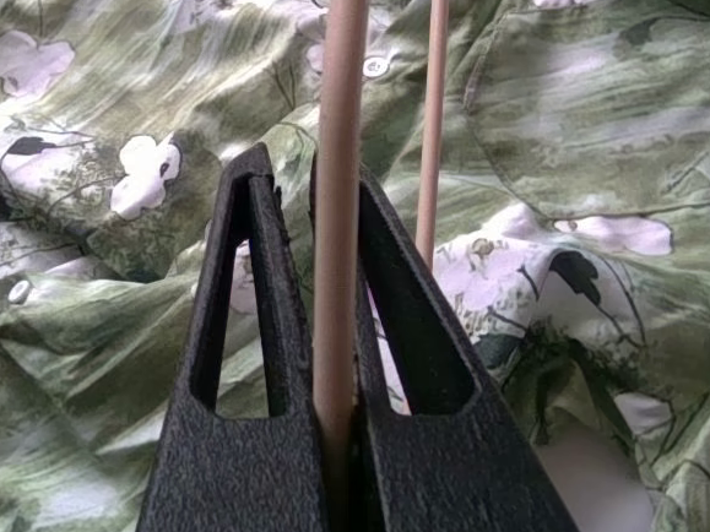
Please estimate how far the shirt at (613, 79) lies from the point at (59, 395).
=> 27.4 centimeters.
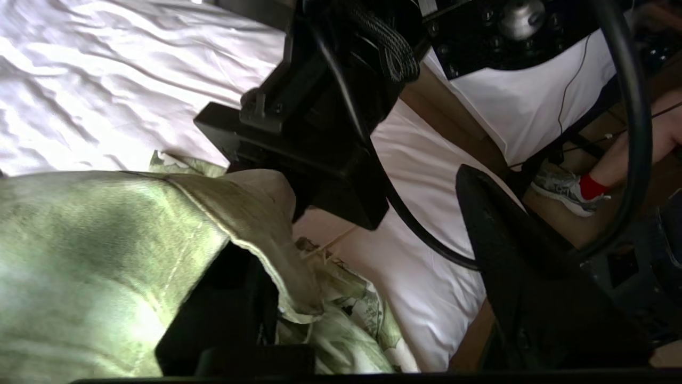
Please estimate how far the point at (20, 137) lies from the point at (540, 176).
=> 154.0 centimeters.
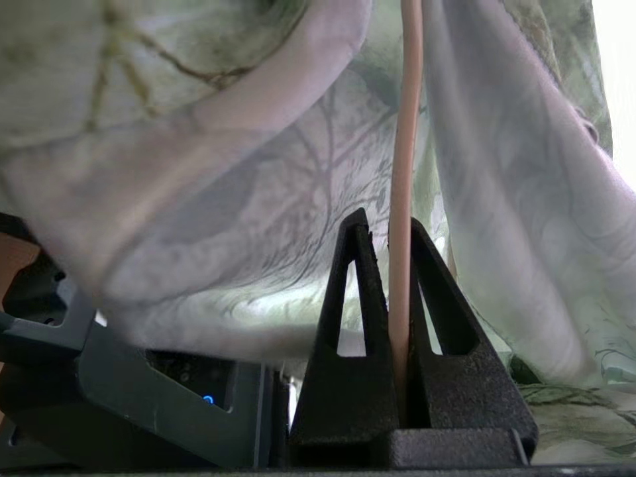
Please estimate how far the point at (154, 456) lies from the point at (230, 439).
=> 8.4 centimeters.
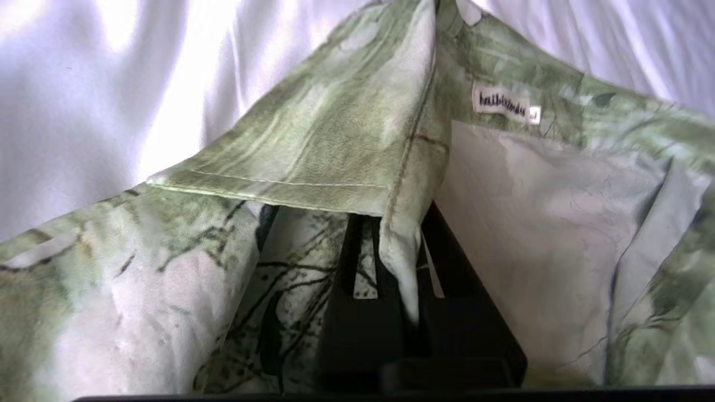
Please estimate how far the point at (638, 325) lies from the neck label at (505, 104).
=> 13.8 centimeters.
